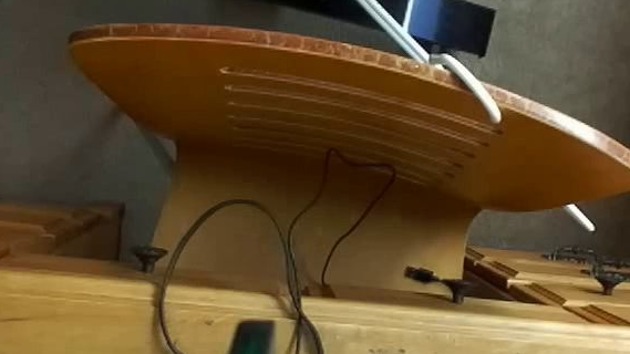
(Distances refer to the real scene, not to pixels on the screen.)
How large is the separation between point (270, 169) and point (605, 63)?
0.982 m

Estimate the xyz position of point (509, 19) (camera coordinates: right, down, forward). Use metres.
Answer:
(0.345, -0.276, 1.467)

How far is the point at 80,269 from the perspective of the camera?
1.992ft

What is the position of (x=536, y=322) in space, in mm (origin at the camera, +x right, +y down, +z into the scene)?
(171, 112, 615)

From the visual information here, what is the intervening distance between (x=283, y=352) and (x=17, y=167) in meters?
0.882

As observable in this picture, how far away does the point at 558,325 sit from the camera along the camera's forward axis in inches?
24.09

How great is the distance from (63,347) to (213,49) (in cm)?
23.9

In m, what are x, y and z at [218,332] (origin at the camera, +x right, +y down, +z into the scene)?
(-0.070, 0.113, 0.585)

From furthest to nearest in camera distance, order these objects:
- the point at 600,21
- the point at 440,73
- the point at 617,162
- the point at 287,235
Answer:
1. the point at 600,21
2. the point at 287,235
3. the point at 617,162
4. the point at 440,73

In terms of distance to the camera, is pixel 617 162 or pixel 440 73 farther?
pixel 617 162

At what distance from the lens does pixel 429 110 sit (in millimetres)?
537

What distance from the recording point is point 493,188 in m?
0.665

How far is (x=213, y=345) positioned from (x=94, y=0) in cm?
90.0

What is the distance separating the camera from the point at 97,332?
0.578 meters

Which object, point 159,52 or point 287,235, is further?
point 287,235

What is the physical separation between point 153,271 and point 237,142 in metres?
0.133

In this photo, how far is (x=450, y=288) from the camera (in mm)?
656

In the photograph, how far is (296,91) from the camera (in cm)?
56.1

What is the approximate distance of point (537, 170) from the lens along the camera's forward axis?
0.599 m

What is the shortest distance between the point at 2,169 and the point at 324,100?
3.004 ft

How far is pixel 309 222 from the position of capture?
70.0 centimetres

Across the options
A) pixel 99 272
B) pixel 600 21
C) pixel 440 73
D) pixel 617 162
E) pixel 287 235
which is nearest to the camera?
pixel 440 73
